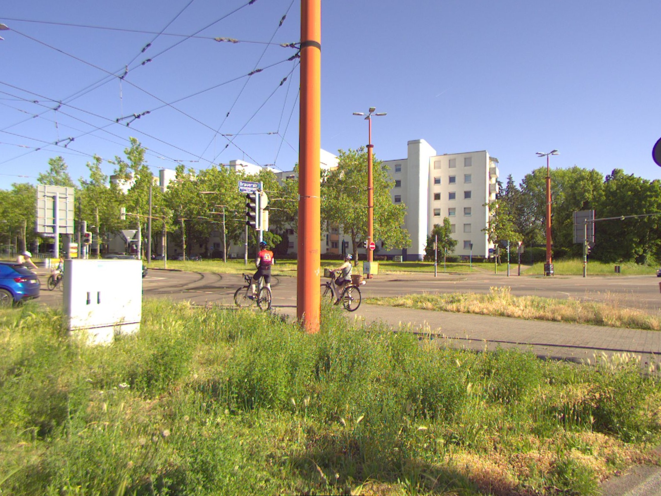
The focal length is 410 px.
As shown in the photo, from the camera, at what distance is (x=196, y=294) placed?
1641 cm

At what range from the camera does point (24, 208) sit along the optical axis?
210 feet

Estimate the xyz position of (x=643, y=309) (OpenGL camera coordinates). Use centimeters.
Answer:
(891, -168, -1154)

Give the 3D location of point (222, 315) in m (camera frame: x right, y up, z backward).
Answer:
(-1.89, -1.13, -7.07)

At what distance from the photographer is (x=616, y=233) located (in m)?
59.8

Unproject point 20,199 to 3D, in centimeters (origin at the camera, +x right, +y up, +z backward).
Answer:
(-4702, 702, -6183)

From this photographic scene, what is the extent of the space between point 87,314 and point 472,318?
8145 mm

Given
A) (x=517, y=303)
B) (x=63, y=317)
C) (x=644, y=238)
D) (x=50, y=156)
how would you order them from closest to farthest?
1. (x=63, y=317)
2. (x=517, y=303)
3. (x=50, y=156)
4. (x=644, y=238)

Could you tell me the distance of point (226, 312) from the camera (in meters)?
7.48

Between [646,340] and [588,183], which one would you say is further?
[588,183]

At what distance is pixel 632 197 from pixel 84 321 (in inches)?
2664

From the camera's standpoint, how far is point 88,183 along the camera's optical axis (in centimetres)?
4898

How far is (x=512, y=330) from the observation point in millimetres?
8191

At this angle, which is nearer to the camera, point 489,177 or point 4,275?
point 4,275

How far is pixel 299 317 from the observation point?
756cm

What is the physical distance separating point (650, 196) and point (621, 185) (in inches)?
184

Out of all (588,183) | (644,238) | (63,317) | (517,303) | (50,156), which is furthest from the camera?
(588,183)

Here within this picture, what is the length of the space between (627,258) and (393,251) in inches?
1415

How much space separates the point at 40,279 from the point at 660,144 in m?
16.0

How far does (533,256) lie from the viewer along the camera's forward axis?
219ft

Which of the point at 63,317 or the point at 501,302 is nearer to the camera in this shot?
the point at 63,317

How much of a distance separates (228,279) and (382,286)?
36.6ft

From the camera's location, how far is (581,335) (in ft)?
25.5
